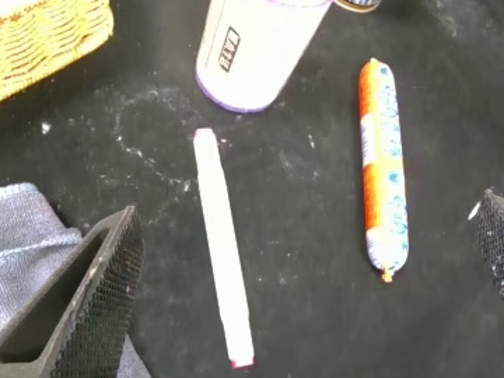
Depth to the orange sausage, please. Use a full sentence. The camera is separated from the orange sausage by 31.9 cm.
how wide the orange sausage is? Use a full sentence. The width across the orange sausage works out to 2.9 cm.
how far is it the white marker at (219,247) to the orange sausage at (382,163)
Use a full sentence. The estimated distance from the orange sausage to the white marker is 13.1 cm.
